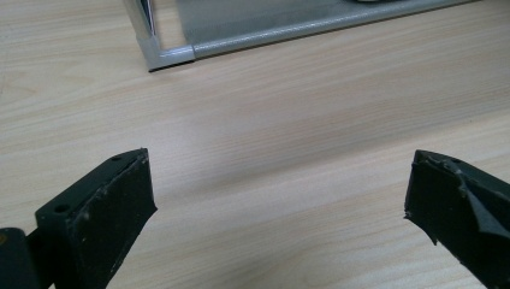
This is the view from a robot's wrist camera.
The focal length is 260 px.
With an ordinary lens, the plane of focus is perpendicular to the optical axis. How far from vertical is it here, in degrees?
about 63°
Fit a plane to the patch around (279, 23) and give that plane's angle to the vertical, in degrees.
about 81°
